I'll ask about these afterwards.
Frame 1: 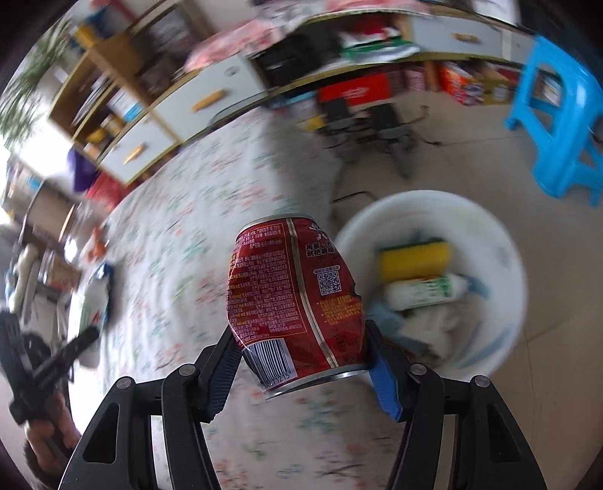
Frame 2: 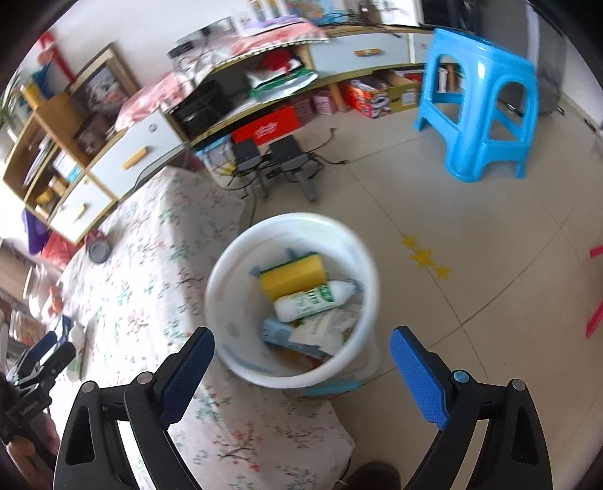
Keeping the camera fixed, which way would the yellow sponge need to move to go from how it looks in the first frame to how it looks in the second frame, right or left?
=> Left
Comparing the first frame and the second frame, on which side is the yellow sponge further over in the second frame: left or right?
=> Left
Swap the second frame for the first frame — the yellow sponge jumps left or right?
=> Right
